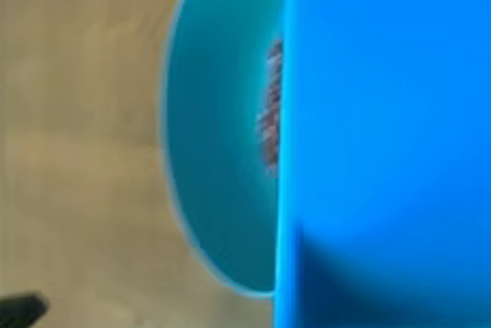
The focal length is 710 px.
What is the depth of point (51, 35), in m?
0.847
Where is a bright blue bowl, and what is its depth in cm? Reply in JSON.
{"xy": [224, 33], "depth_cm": 38.6}
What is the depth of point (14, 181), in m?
0.977
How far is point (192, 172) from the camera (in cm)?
38.8
